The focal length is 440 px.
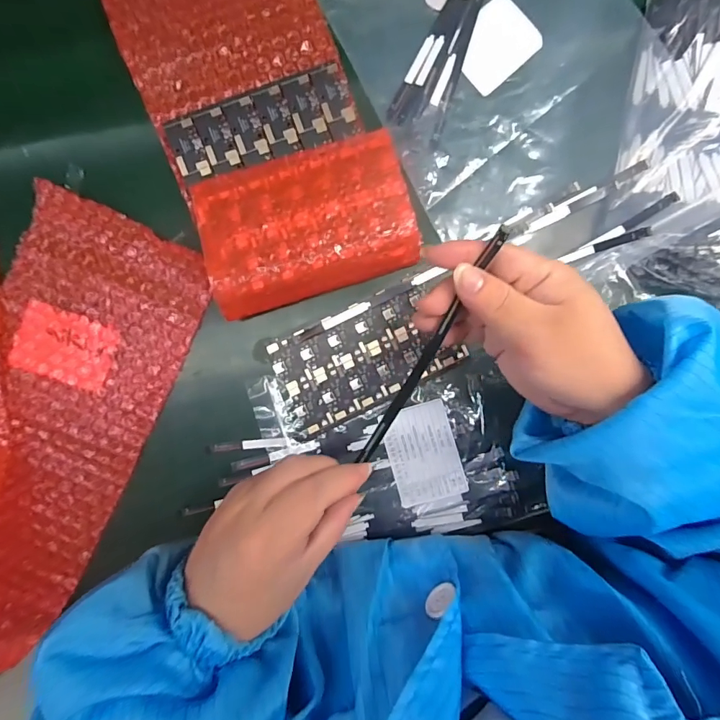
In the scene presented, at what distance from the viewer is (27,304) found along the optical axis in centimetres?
33.3

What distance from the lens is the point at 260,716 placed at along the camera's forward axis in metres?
0.204

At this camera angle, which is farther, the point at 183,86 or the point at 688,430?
the point at 183,86

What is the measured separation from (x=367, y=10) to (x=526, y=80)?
0.128 metres

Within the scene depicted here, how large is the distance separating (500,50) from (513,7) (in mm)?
33

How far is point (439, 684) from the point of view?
0.186 metres

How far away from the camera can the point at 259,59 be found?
0.313 m

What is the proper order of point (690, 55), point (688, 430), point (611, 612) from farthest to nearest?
1. point (690, 55)
2. point (611, 612)
3. point (688, 430)

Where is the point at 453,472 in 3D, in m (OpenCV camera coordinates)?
(0.070, 0.083, 0.322)

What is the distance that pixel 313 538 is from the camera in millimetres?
240

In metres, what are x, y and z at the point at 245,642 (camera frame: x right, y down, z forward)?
(-0.055, 0.138, 0.223)

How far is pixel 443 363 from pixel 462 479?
8.6cm

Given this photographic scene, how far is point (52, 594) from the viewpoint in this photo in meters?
0.337

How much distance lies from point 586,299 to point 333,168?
19.4 centimetres

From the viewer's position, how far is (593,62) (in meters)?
0.303

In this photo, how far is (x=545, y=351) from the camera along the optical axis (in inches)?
7.75

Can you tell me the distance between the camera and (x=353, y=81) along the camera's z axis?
1.024 ft

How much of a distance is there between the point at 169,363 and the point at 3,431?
0.125m

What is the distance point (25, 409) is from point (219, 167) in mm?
225

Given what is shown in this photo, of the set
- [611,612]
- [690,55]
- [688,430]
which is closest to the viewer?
[688,430]

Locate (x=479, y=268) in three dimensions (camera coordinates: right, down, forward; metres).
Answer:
(0.059, -0.045, 0.210)

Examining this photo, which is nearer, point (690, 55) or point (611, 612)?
point (611, 612)
